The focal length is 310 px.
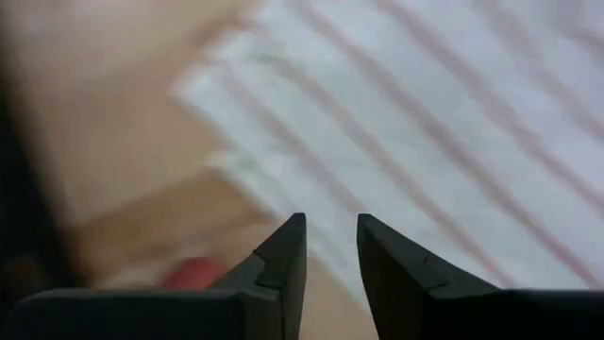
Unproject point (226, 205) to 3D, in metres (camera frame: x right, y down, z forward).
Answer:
(-0.053, 0.022, 0.207)

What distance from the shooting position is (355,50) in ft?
0.63

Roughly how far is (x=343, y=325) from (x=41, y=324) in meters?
0.19

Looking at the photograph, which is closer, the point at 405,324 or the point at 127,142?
the point at 405,324

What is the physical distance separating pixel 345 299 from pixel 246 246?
0.07m

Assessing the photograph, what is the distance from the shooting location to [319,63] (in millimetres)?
196

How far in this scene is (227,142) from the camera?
0.21 metres

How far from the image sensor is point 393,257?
73mm

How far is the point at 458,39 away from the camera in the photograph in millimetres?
183

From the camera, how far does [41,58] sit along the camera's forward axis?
0.735 feet

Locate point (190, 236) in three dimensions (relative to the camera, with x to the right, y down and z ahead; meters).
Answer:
(-0.079, 0.044, 0.211)

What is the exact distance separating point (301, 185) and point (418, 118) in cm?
8.4

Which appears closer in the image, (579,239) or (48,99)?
(579,239)

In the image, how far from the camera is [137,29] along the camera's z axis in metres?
0.21

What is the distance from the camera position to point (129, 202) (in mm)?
217

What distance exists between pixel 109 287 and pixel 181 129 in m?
0.13

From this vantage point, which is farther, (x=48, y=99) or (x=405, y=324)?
(x=48, y=99)

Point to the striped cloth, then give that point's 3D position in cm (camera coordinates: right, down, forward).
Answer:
(426, 112), at (7.5, -3.7, 18.7)
